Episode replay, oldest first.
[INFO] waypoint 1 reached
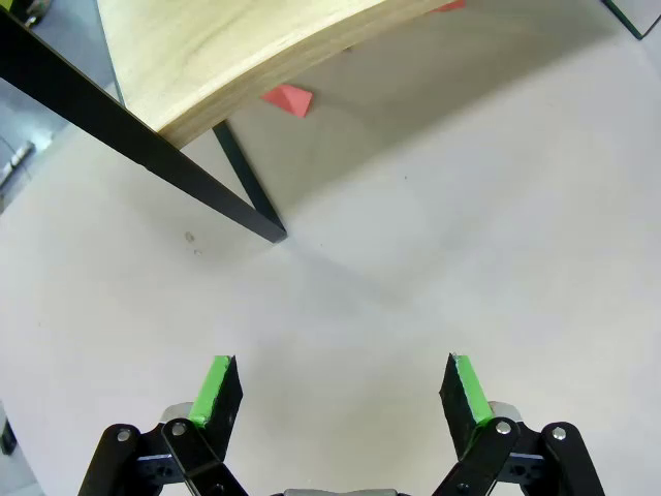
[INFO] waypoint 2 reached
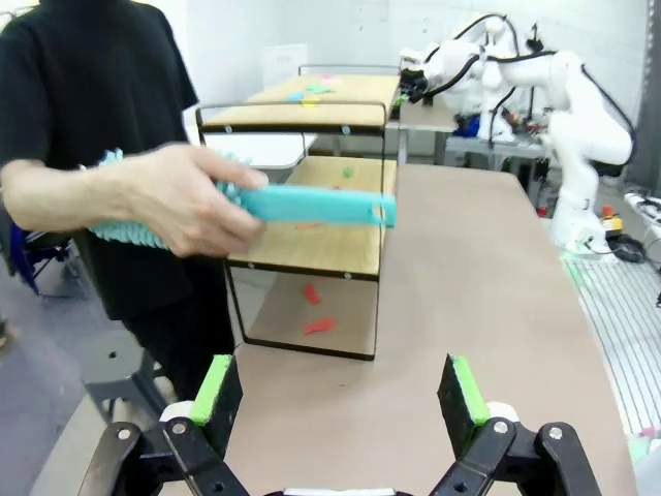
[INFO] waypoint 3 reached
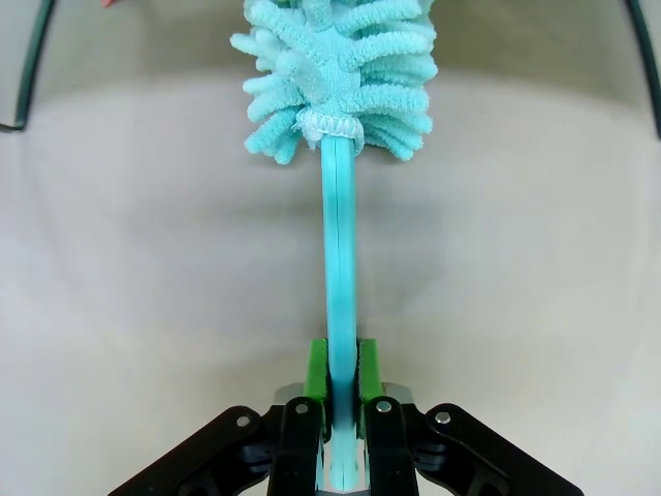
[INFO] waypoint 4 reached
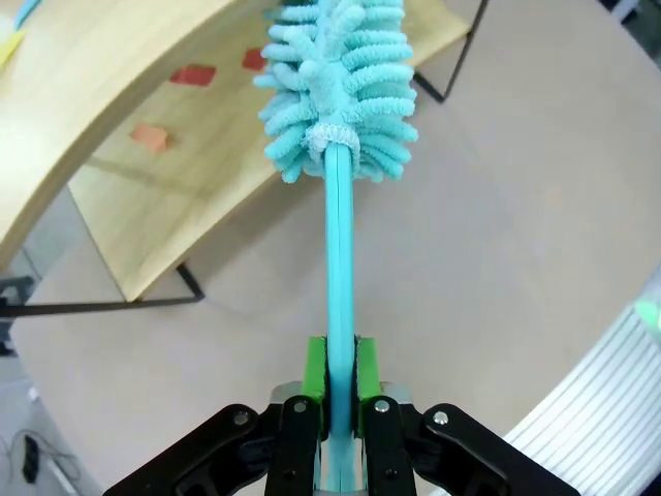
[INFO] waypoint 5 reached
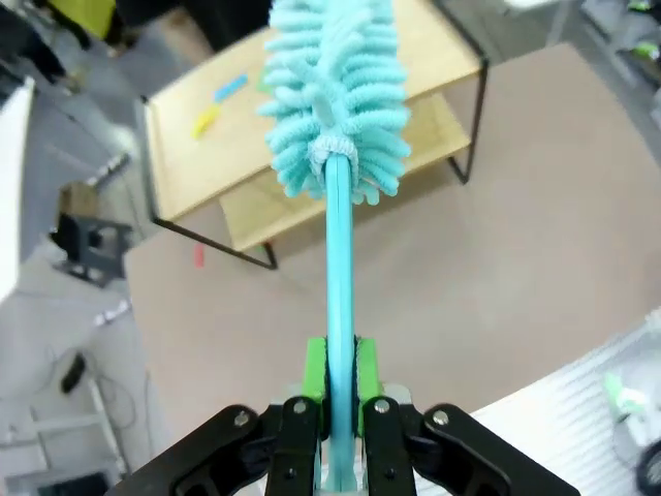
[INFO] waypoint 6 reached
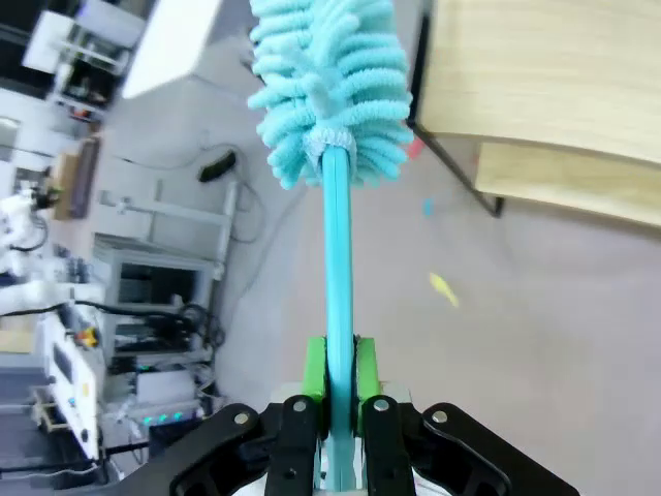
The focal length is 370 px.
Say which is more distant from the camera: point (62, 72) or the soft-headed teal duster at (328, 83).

point (62, 72)

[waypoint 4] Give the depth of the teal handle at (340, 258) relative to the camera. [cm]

12.6

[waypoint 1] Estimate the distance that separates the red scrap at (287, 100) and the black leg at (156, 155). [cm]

18.8

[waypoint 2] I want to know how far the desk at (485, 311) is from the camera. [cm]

61.5

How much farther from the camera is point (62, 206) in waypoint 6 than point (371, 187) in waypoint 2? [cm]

85.1

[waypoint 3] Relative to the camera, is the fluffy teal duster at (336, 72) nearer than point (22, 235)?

yep

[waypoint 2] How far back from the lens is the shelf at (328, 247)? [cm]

49.9

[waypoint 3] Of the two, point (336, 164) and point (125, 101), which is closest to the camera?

point (336, 164)

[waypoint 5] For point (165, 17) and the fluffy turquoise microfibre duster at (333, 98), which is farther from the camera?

point (165, 17)

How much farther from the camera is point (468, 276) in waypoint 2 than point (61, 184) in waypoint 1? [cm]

41.3

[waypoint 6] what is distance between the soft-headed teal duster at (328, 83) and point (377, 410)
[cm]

11.5

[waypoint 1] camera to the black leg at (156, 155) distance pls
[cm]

9.9

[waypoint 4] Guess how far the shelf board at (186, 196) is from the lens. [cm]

29.8

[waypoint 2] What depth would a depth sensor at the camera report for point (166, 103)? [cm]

57.4

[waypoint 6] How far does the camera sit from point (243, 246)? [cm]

207.5

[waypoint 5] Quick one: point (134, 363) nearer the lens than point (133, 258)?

nope

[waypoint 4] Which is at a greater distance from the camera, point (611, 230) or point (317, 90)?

point (611, 230)

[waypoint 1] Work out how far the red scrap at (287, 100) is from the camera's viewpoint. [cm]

26.5

